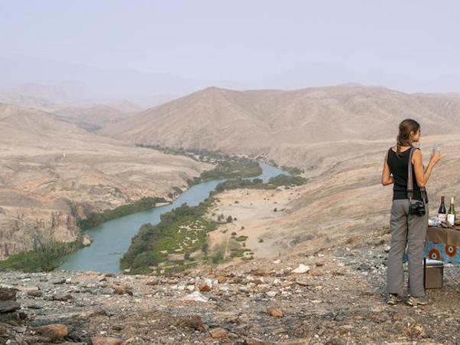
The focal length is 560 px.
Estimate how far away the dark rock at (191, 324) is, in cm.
488.3
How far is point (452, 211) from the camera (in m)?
5.809
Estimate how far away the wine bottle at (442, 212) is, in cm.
617.0
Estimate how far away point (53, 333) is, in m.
4.262
